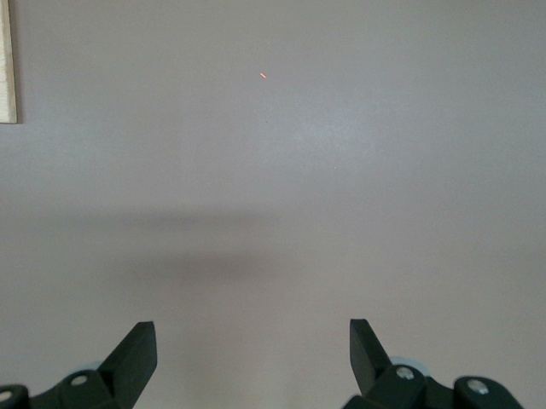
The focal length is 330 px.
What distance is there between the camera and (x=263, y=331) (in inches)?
23.59

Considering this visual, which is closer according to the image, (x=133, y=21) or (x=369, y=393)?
(x=369, y=393)

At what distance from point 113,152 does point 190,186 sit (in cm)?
14.3

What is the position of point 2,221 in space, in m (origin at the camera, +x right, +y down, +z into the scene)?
(-0.480, 0.028, 0.574)

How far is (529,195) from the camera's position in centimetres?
56.8

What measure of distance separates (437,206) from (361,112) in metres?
0.210

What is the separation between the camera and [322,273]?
586mm

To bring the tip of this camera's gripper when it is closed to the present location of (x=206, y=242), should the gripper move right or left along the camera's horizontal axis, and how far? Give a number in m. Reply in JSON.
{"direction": "left", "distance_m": 0.109}

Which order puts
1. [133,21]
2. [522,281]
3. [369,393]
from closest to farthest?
[369,393]
[133,21]
[522,281]

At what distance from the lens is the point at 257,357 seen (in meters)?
0.606

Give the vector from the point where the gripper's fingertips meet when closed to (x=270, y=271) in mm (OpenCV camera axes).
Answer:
(2, 56, 421)

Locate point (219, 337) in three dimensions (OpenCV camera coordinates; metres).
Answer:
(-0.101, 0.241, 0.601)

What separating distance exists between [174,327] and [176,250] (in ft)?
0.471

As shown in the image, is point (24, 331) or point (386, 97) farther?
point (24, 331)

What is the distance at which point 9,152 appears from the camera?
0.559 metres

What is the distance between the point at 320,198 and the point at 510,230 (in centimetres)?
34.2

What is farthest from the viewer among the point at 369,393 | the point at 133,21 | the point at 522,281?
the point at 522,281

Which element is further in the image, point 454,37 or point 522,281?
point 522,281

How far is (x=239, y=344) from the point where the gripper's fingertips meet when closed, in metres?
0.483

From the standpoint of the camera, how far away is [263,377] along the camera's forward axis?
61.1 centimetres

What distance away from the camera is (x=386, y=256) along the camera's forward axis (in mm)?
582

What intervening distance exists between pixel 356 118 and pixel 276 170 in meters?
0.159

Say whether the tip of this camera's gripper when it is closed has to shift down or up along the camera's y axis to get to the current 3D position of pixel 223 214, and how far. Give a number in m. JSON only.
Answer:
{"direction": "up", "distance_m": 0.045}

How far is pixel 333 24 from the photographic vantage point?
20.96 inches

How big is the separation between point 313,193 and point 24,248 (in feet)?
1.707

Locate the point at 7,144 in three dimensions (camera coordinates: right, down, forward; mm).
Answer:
(-457, -105, 558)

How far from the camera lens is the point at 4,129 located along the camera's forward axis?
554 millimetres
